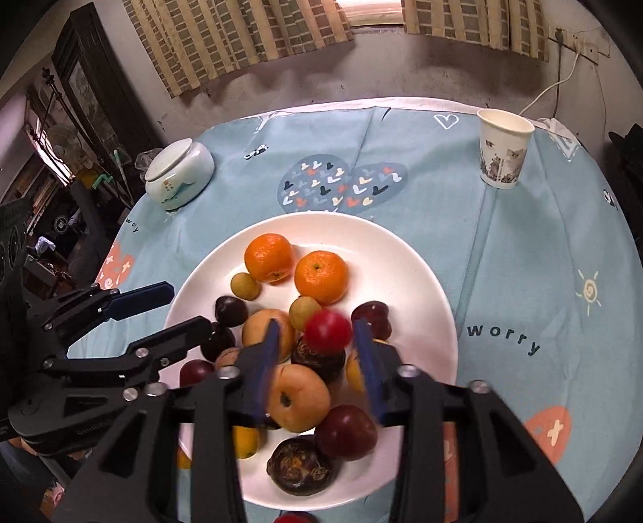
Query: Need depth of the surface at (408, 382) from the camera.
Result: around 2.8 inches
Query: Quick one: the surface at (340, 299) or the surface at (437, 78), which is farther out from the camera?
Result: the surface at (437, 78)
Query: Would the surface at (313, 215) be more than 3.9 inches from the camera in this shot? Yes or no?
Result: yes
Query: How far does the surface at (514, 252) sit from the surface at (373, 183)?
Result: around 7.0 inches
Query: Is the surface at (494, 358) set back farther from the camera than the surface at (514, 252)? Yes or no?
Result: no
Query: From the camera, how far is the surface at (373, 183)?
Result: around 11.0 inches
